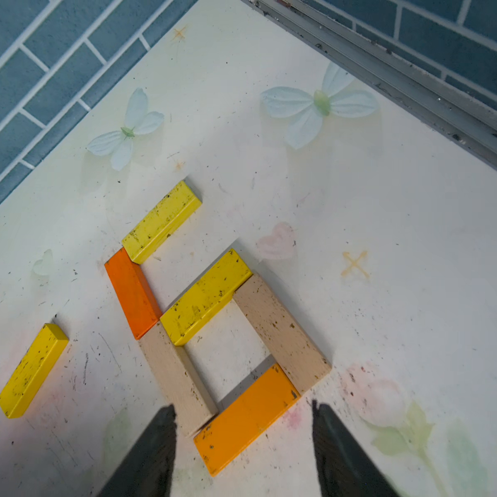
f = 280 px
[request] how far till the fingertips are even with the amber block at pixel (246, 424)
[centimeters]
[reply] ~7.3 cm
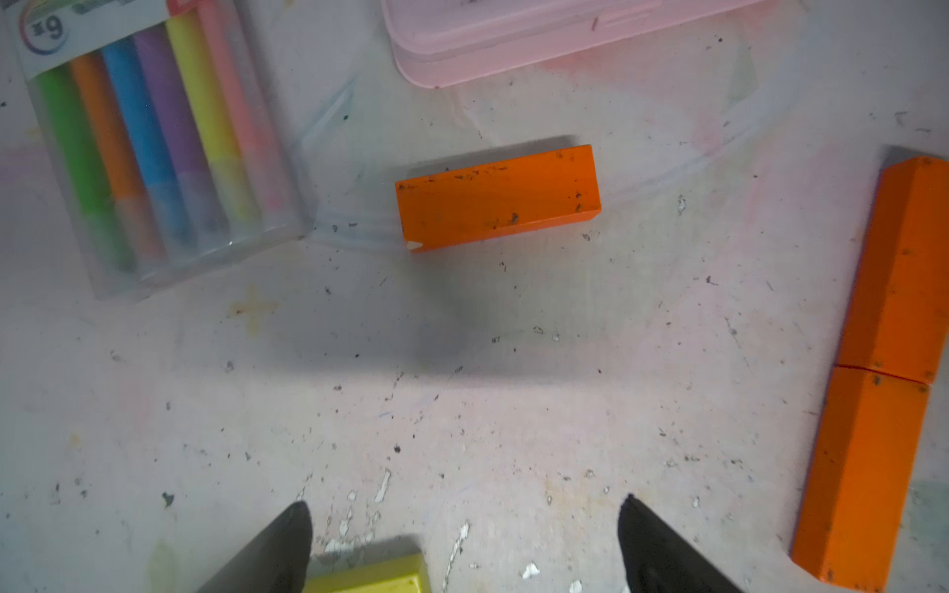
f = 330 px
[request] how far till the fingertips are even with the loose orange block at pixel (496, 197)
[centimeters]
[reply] ~9.3 cm
